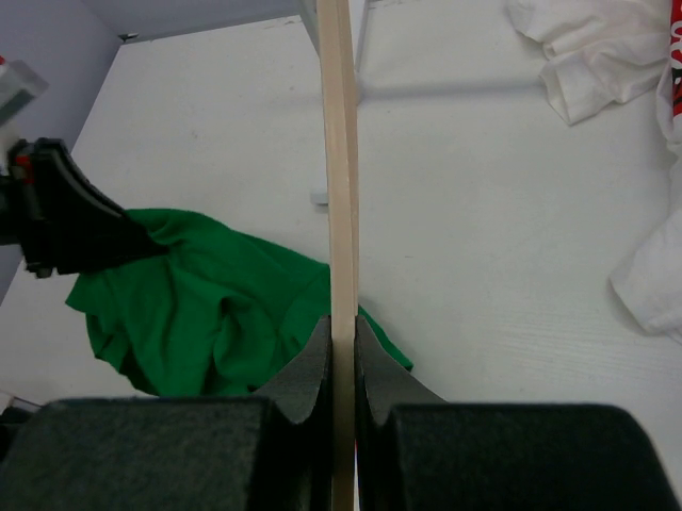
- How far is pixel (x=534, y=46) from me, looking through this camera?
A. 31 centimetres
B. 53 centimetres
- B
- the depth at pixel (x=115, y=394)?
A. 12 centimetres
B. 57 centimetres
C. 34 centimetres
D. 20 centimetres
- B
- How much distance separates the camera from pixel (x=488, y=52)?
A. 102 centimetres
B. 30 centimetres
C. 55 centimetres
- C
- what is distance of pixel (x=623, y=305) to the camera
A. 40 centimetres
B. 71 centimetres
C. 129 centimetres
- A
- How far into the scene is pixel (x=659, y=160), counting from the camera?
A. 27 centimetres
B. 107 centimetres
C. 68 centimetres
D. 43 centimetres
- D
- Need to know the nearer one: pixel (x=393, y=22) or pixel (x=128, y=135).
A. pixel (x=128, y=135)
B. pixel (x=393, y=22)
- B
